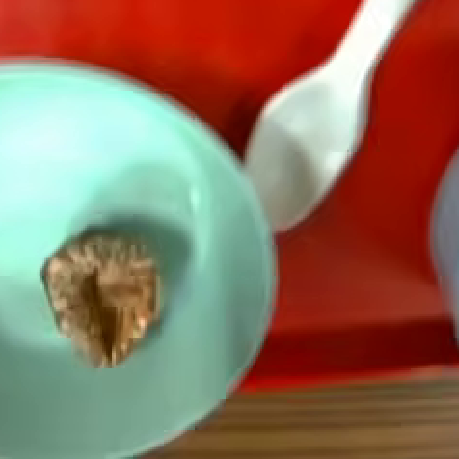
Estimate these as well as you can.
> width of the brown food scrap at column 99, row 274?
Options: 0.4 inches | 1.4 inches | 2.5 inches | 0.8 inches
1.4 inches
